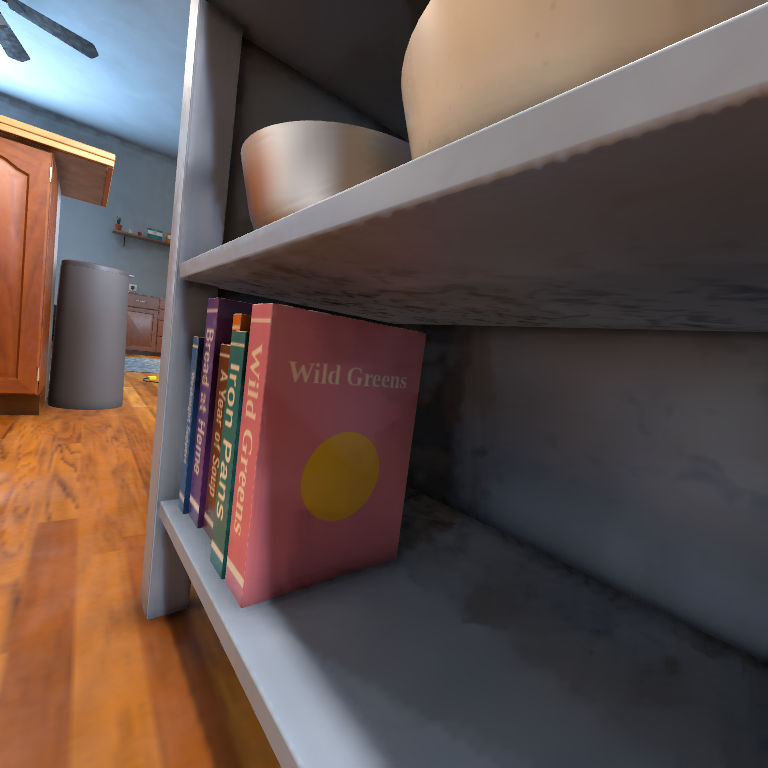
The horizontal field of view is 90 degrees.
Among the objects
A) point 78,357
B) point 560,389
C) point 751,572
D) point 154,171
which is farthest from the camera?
point 154,171

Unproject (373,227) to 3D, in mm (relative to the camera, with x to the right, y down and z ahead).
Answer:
(-5, -73, 179)

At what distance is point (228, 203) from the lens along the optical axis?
480mm

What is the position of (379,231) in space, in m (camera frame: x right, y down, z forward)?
(-0.002, -0.073, 0.184)

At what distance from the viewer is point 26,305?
4.031 ft

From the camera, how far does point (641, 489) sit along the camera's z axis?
1.242 ft

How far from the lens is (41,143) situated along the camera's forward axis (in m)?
1.180

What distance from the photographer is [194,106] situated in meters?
0.426

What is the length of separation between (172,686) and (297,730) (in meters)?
0.272

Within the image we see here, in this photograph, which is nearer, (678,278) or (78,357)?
(678,278)

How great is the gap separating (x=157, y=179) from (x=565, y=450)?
19.837 feet

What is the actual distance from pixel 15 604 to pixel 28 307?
3.773ft

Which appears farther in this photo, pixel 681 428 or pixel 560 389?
pixel 560 389

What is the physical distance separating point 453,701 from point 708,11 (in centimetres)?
34.1

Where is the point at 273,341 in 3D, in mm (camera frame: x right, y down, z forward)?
(-80, -31, 280)

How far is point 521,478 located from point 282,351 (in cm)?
34.1

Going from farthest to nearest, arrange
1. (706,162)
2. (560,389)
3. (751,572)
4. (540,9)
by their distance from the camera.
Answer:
(560,389) → (751,572) → (540,9) → (706,162)

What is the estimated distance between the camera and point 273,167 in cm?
32.6

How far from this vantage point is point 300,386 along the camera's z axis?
0.981 ft

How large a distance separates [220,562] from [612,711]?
300mm

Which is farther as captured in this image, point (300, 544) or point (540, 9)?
point (300, 544)

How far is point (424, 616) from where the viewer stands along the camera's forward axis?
0.311 meters

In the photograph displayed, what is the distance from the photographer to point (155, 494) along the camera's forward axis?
0.460 m
